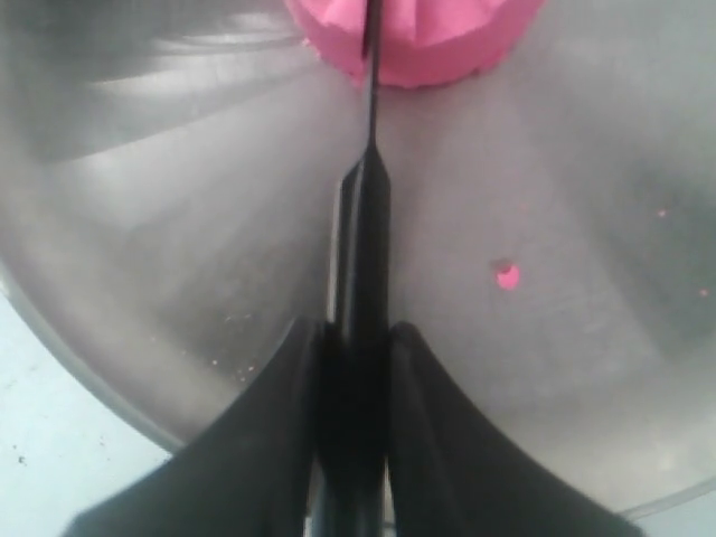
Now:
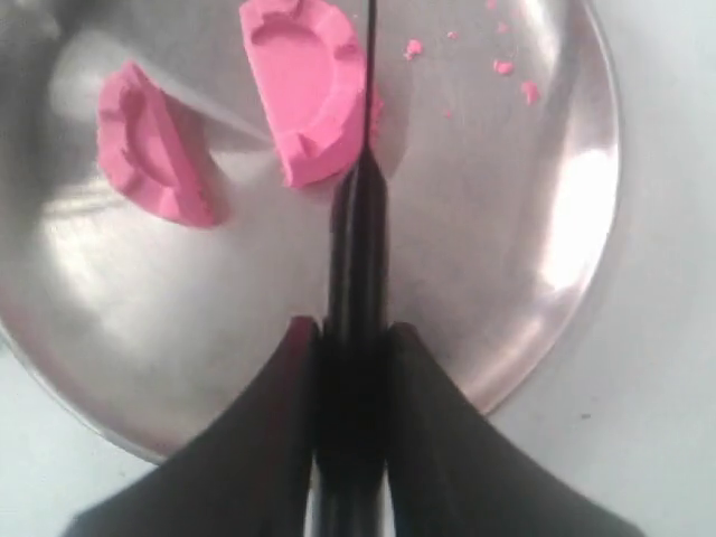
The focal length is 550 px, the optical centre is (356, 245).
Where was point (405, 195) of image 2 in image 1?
[575, 194]
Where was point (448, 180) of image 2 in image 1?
[647, 198]
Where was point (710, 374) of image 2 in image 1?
out of view
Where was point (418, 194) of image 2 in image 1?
[596, 200]
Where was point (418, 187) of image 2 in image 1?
[600, 190]
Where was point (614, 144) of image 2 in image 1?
out of view
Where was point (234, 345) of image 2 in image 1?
[239, 313]
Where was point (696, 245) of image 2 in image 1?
out of view
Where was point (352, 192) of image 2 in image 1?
moved
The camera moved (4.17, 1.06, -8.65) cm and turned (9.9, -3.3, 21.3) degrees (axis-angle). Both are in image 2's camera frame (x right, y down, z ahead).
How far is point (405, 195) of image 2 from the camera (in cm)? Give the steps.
Same point in image 1: (575, 194)
Lens distortion: small
Without the rotation = (575, 194) rotated by (-9.9, 3.3, -21.3) degrees = (592, 204)
Shift in x = 592 - 405 = 187 px
Pixels from centre = 592 - 356 = 236 px
Depth = (focal length × move right - pixels from centre × move ahead) / shift = (550 × 4.17 - 236 × (-8.65)) / 187 = (2293.5 - (-2041.4)) / 187 = 4334.9 / 187 = 23.2 cm
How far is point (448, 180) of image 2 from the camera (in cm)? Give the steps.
Same point in image 1: (647, 198)
Lens distortion: small
Without the rotation = (647, 198) rotated by (-9.9, 3.3, -21.3) degrees = (662, 181)
Shift in x = 662 - 448 = 214 px
Pixels from centre = 662 - 356 = 306 px
Depth = (focal length × move right - pixels from centre × move ahead) / shift = (550 × 4.17 - 306 × (-8.65)) / 214 = (2293.5 - (-2646.9)) / 214 = 4940.4 / 214 = 23.1 cm
